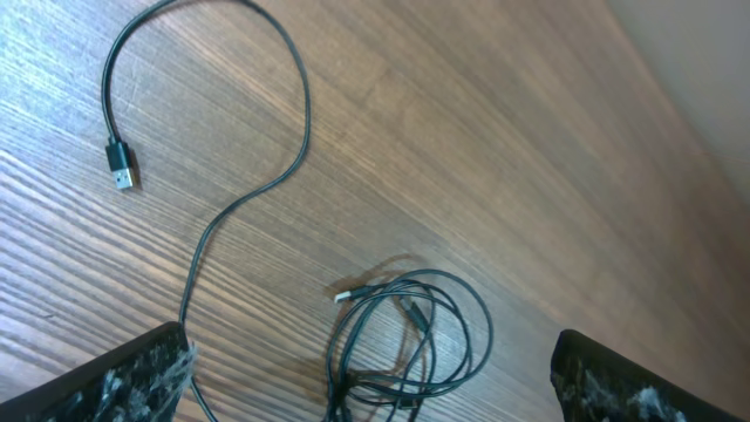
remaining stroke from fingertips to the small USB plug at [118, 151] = 16.7 cm
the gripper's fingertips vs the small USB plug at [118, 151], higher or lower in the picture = Lower
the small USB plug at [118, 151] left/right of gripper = Left
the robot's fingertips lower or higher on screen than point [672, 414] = Higher
